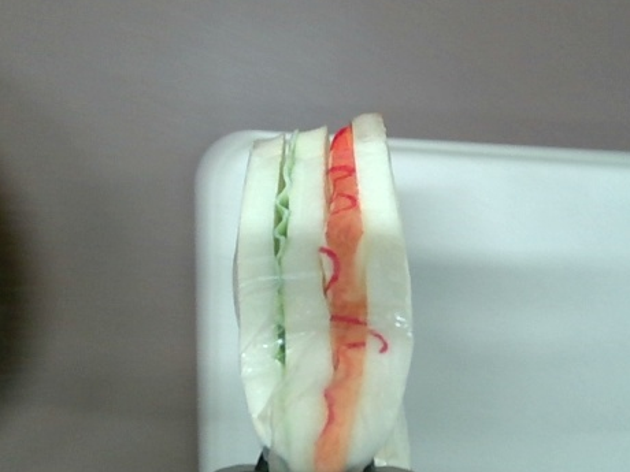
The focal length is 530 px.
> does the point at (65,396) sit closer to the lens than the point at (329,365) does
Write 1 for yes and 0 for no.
0
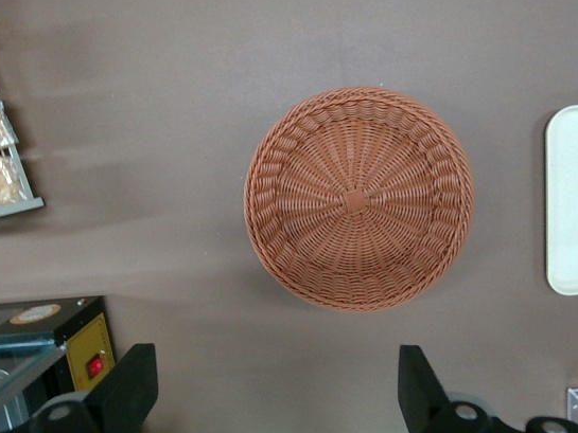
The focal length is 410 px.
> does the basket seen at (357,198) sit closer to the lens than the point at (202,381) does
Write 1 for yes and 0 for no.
1
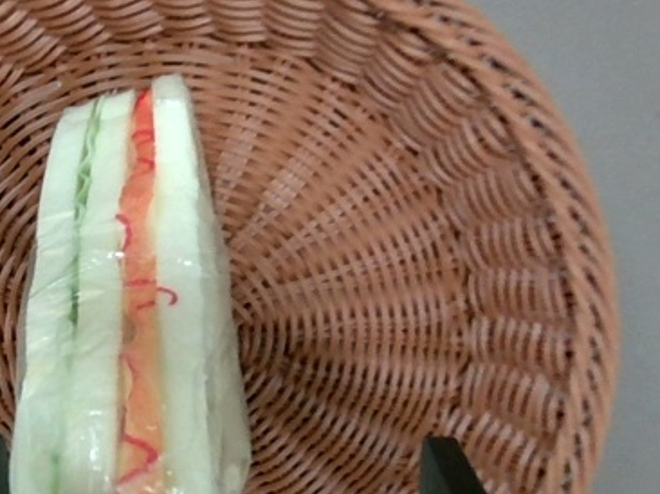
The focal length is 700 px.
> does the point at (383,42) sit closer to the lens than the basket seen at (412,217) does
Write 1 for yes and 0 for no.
1
